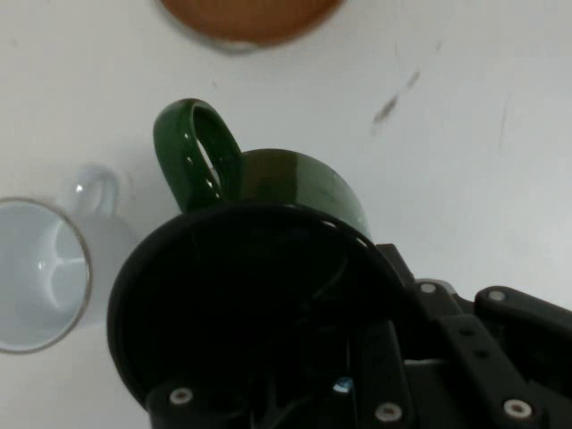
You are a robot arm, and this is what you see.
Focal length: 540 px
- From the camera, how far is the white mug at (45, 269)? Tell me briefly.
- The white mug at (45, 269) is at a depth of 36.5 cm.
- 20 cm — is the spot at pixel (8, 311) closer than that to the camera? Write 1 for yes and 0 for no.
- 0
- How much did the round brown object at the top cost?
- Can't tell from the photo
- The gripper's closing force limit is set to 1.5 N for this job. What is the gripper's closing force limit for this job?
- 1.5 N
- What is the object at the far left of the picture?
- A white mug
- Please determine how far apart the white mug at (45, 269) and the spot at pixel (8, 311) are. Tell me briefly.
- Straight-line distance, the white mug at (45, 269) to the spot at pixel (8, 311): 4.9 cm.
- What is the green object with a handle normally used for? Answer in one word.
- Drinking
